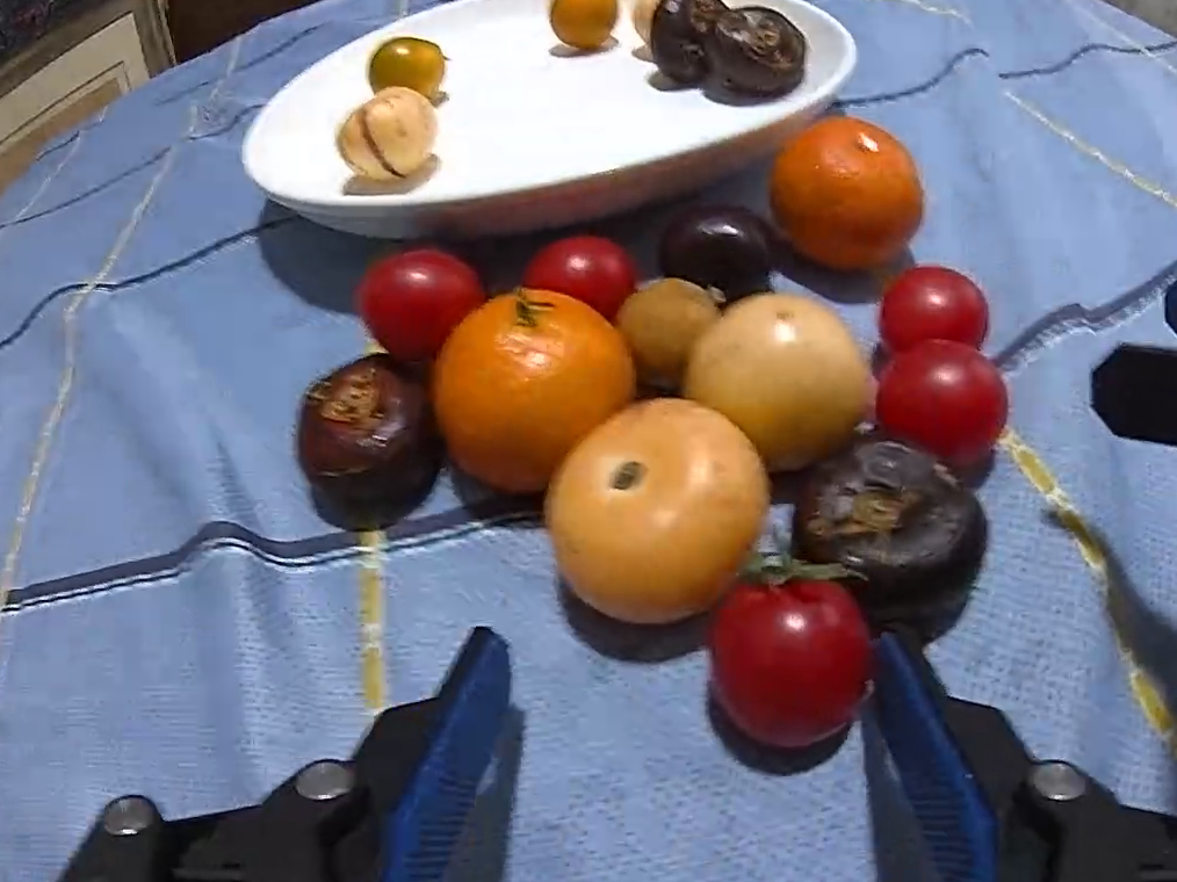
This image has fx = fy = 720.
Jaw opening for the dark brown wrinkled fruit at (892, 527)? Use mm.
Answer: 36 millimeters
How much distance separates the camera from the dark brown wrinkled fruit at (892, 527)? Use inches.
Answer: 5 inches
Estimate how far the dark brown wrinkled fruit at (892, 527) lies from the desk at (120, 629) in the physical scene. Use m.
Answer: 0.20 meters
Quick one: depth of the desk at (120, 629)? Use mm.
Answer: 144 millimeters
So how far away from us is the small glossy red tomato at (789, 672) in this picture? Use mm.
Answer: 114 millimeters
